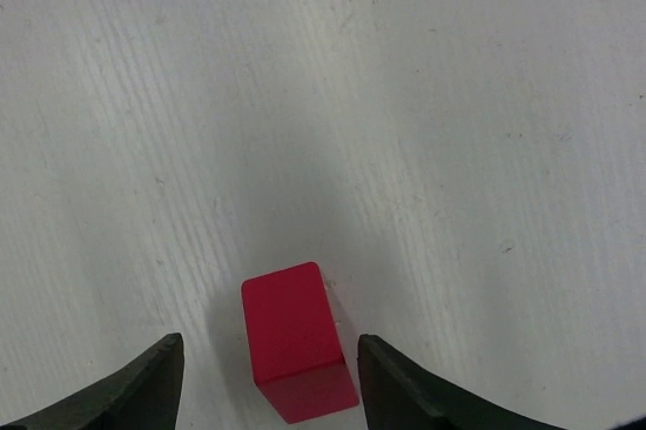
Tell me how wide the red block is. 2.7 cm.
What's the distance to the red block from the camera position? 13.9 cm.
